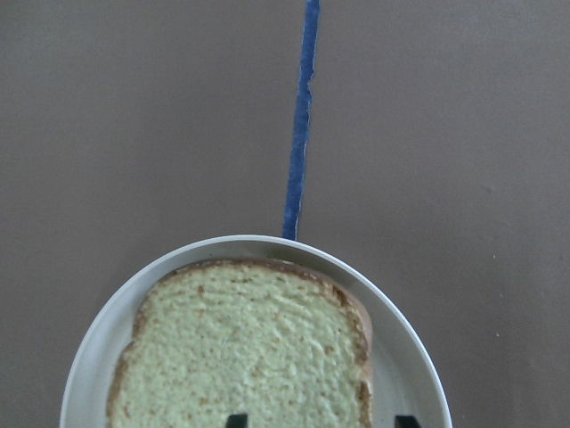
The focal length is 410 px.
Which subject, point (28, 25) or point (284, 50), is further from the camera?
point (28, 25)

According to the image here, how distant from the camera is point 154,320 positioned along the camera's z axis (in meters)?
0.184

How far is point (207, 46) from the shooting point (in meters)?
0.274

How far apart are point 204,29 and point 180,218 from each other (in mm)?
129

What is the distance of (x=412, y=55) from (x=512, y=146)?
0.257 feet

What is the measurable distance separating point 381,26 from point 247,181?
127 millimetres

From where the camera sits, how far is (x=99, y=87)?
28.5 cm

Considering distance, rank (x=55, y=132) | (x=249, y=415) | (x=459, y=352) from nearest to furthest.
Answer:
(x=249, y=415), (x=459, y=352), (x=55, y=132)

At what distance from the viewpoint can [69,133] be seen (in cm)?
28.4

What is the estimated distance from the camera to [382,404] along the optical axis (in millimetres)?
215

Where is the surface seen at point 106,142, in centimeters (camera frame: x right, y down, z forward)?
(-12.1, -4.7, 27.7)

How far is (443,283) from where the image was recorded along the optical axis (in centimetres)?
22.5

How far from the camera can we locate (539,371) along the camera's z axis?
0.689 ft

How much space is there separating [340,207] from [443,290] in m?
0.072

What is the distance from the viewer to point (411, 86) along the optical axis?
0.245m

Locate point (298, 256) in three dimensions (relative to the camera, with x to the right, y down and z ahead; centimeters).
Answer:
(0.7, 2.3, 21.3)

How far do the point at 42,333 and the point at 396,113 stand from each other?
0.857 ft

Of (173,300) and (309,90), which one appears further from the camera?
(309,90)

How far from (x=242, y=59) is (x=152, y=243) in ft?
0.433

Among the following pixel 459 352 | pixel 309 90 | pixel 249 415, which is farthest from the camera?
pixel 309 90

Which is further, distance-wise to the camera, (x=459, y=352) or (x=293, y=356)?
(x=459, y=352)

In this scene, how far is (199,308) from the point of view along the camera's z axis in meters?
0.182

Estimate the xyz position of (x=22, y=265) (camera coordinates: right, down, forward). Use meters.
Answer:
(-0.176, 0.035, 0.274)
